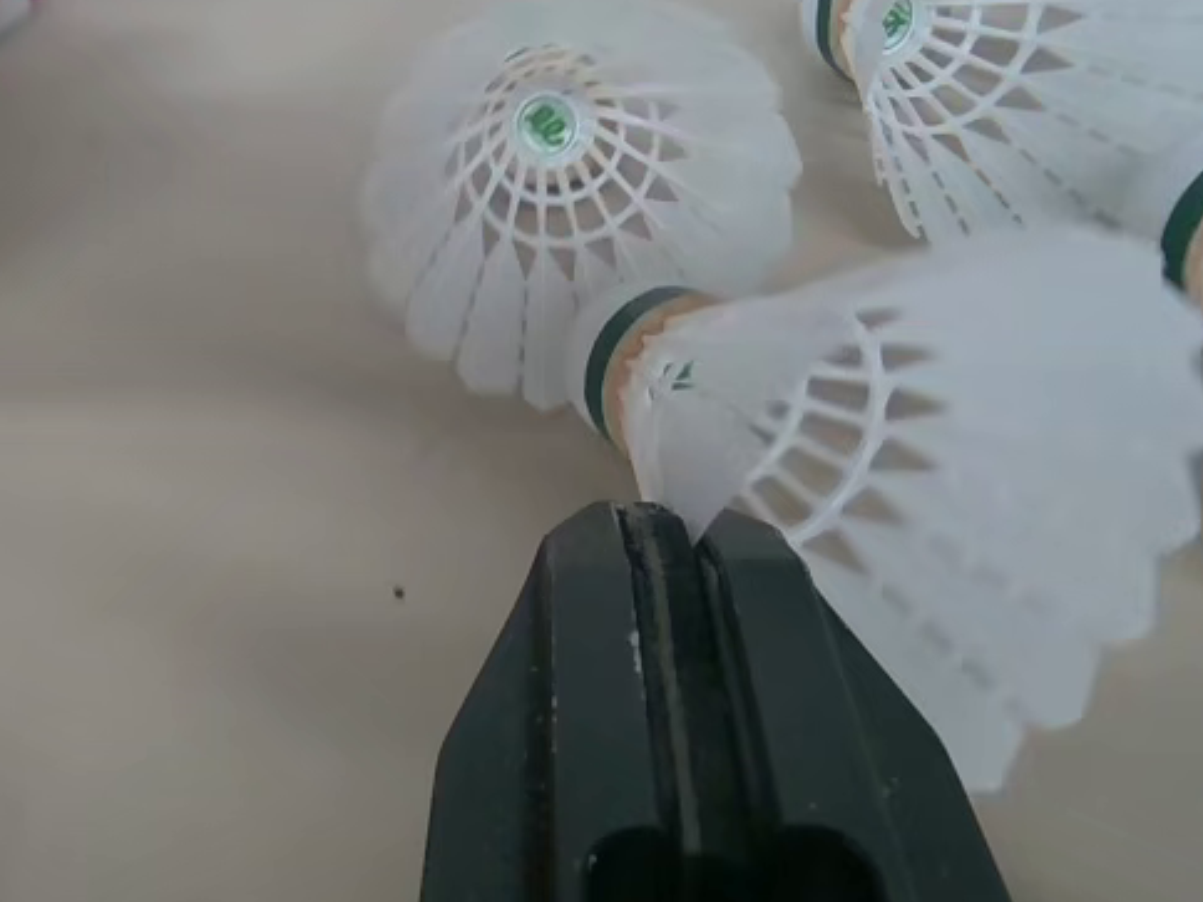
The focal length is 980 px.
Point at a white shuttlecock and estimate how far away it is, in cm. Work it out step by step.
Location: (590, 140)
Opposite edges: (380, 293), (761, 68)
Size in the image = √((761 - 380)² + (293 - 68)²) = 442 px
Real size ≈ 6.9 cm
Distance = focal length × real size / size in the image = 980 × 6.9 / 442 = 15.3 cm
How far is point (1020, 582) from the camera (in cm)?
10.4
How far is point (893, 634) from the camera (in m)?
0.11
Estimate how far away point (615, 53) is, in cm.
15.7
